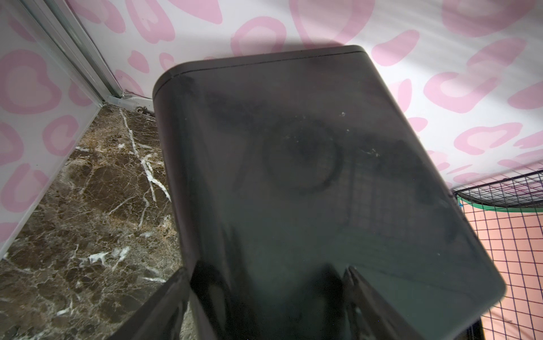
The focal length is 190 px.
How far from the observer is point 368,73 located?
15.8cm

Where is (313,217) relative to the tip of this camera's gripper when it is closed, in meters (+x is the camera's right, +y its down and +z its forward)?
(0.027, -0.026, 0.012)

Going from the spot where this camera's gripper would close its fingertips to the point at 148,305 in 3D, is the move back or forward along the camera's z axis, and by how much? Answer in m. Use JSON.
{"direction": "back", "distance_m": 0.028}

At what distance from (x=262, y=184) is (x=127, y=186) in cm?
23.3

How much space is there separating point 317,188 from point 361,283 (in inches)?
1.92

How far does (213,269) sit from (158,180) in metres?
0.217

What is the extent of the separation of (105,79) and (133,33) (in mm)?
101

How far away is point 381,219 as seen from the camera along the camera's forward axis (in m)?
0.115

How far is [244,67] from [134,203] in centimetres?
22.1

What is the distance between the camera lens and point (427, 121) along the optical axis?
26.6 centimetres

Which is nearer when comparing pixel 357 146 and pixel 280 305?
pixel 280 305

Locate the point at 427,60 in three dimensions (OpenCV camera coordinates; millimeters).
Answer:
(170, -107, 199)

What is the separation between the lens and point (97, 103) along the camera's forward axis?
284 millimetres

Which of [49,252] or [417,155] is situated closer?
[417,155]

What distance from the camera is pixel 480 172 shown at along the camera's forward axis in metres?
0.326

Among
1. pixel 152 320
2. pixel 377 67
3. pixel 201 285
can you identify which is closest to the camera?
pixel 152 320

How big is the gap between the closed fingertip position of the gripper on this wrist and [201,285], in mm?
30

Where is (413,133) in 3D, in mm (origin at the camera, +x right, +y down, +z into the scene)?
(116, -26, 148)

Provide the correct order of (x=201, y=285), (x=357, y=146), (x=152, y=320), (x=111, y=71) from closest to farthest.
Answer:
(x=152, y=320) < (x=201, y=285) < (x=357, y=146) < (x=111, y=71)

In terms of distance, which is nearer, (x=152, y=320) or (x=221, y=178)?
(x=152, y=320)

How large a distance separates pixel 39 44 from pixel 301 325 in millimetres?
400

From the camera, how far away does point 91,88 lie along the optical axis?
291 millimetres

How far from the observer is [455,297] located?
104mm

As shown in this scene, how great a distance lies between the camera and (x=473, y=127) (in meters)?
0.256

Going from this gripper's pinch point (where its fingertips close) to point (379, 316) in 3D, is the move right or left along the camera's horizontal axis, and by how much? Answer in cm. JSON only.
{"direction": "right", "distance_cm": 4.1}

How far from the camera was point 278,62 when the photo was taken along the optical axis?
0.146m

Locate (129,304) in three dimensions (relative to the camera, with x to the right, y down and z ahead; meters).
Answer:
(-0.154, 0.142, 0.215)
